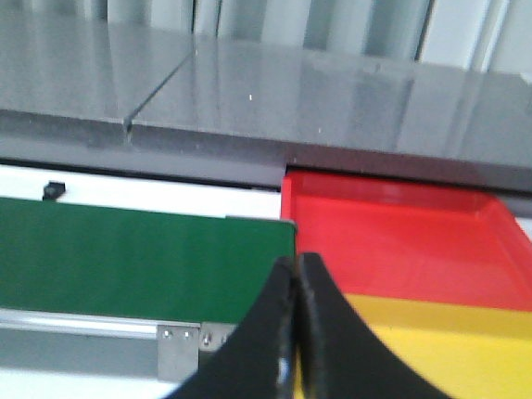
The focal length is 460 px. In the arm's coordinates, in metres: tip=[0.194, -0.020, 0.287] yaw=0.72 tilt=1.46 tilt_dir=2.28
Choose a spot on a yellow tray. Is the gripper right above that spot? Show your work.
Yellow tray: pixel (463, 353)
Spot straight below the gripper: below the picture
Gap right in the picture: about 0.183 m
Gap up in the picture: about 0.232 m
Picture right, in the arm's axes = (cos(yaw), sin(yaw)) = (cos(0.72), sin(0.72)) = (0.752, 0.659)
Picture up, in the arm's axes = (-sin(yaw), cos(yaw)) = (-0.659, 0.752)
Move = gap right * picture right + gap up * picture up = 0.183 * (0.752, 0.659) + 0.232 * (-0.659, 0.752) = (-0.015, 0.295) m
New position = tip + move = (0.194, -0.020) + (-0.015, 0.295) = (0.179, 0.275) m
Length of the move = sqrt((-0.015)^2 + 0.295^2) = 0.295 m
Lined up (within 0.02 m)? 0.295 >= 0.02, so no
